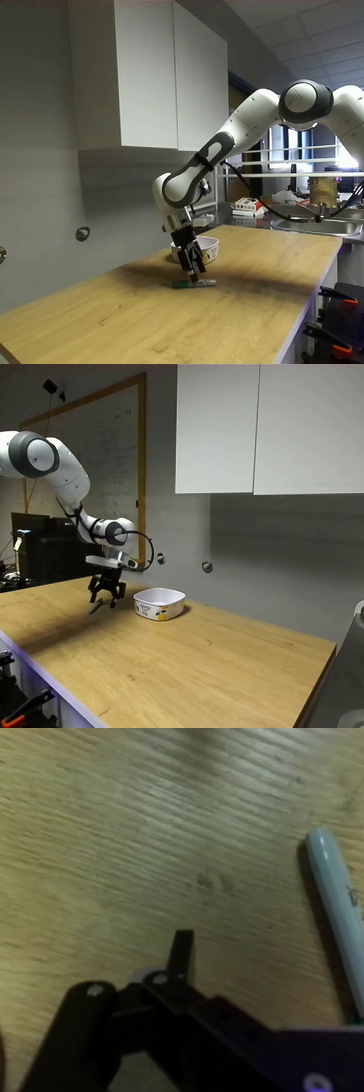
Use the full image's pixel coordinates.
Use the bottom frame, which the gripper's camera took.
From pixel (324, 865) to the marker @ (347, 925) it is 2.9 centimeters.
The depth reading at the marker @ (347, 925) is 15.9 centimeters.
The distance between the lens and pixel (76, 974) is 17.4 centimeters.
